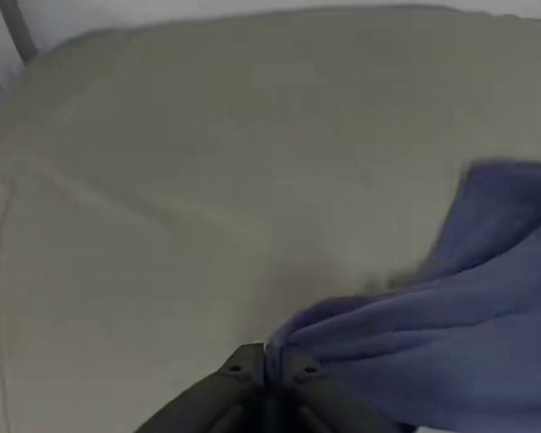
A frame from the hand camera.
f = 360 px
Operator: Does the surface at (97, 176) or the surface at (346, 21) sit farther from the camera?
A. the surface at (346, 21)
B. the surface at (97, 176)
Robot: A. the surface at (346, 21)
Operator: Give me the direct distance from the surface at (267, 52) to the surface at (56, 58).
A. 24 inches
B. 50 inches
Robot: A. 24 inches
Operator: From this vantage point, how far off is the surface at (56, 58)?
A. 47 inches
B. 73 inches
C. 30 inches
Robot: C. 30 inches
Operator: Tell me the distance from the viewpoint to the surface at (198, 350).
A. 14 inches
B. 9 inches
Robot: B. 9 inches
